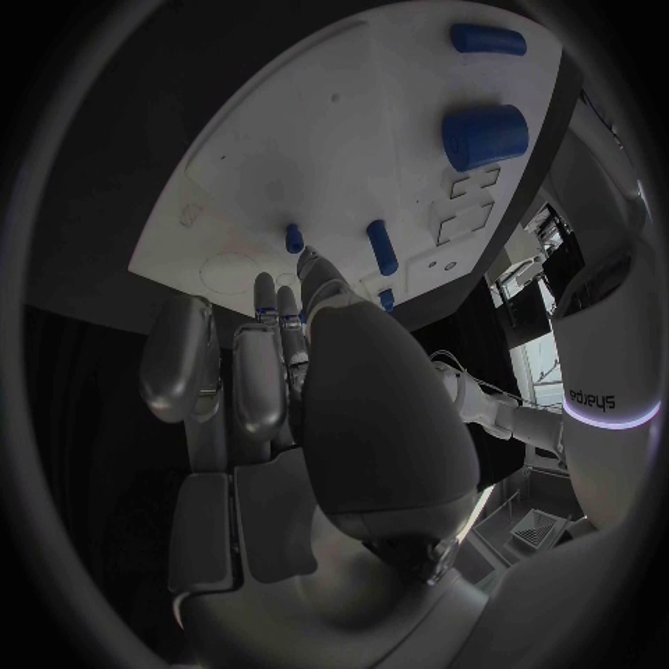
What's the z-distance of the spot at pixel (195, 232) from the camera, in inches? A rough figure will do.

4 in.

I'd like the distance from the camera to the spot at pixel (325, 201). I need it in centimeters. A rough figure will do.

12 cm.

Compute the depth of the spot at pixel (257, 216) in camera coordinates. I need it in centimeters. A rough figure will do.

11 cm.

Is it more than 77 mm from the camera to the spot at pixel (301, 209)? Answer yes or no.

Yes.

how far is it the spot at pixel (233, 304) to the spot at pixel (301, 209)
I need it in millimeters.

145 mm.

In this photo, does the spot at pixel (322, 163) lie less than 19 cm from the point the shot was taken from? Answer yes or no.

Yes.

